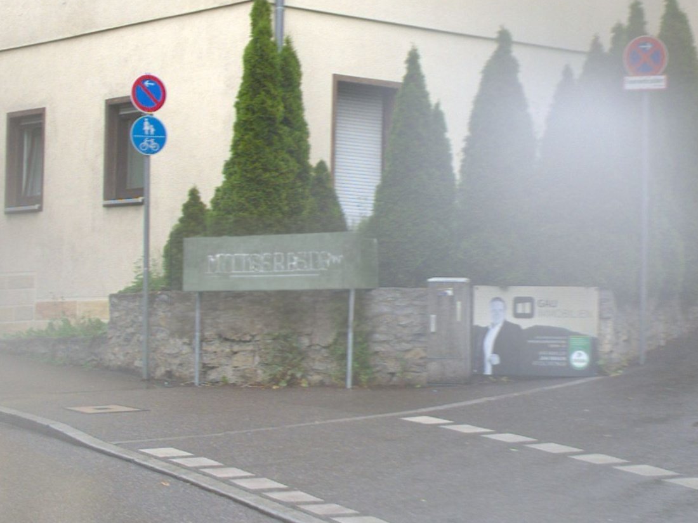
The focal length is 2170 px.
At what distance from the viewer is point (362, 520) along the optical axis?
1199 centimetres

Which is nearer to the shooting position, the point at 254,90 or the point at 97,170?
the point at 254,90

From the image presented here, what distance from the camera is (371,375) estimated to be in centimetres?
2086

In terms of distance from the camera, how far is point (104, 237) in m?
25.8

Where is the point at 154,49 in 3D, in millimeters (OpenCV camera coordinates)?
(-2247, -2431, 25114)

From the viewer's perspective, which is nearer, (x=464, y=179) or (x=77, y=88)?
(x=464, y=179)

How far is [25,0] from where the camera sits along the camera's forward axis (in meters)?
27.4

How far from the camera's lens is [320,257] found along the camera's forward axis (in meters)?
21.2

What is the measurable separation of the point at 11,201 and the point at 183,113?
3968mm

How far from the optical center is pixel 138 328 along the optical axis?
2351 centimetres

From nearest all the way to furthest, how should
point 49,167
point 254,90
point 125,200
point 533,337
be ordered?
point 533,337, point 254,90, point 125,200, point 49,167

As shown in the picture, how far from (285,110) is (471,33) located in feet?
14.2

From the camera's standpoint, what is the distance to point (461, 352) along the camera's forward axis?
20.4 metres

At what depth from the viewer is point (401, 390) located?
20.6 meters

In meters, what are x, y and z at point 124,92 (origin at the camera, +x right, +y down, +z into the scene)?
(-2.64, -1.98, 25.57)

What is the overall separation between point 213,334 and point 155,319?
136 centimetres

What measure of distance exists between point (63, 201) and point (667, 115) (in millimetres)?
8534

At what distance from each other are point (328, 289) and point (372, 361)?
2.78 feet

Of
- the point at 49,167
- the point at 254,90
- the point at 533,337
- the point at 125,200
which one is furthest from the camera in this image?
the point at 49,167

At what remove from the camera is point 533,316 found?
67.3ft

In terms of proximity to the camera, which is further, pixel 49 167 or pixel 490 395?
pixel 49 167

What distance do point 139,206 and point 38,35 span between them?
128 inches

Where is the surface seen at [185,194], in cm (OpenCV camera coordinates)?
(-185, -75, 2452)
